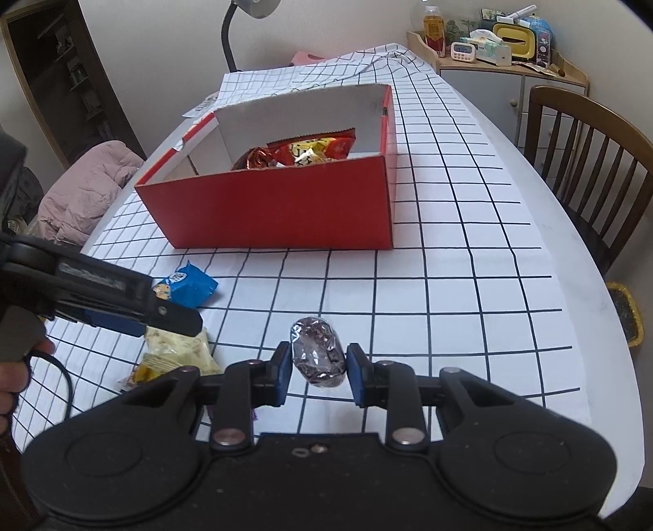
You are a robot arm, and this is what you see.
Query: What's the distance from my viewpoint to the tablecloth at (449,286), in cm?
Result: 25.9 centimeters
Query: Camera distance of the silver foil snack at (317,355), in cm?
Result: 13.2 centimeters
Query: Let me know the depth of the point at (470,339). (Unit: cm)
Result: 22.3 centimeters
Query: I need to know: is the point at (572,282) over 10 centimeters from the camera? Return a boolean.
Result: true
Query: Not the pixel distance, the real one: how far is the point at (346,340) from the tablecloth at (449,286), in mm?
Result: 106 millimeters
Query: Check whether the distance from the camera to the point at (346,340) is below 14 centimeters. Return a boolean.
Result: false
